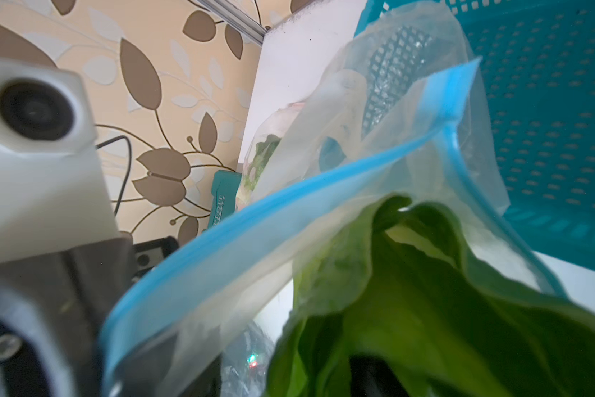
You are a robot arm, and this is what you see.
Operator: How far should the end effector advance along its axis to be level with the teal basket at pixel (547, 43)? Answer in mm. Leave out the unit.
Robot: 224
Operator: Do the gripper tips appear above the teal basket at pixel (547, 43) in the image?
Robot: no
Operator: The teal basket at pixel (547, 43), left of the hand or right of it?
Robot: right
